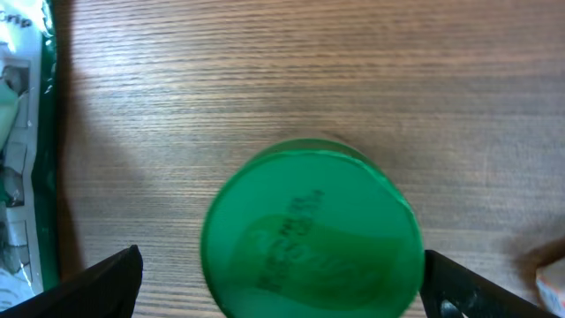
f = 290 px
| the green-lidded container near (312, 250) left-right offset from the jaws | right: 1 cm |
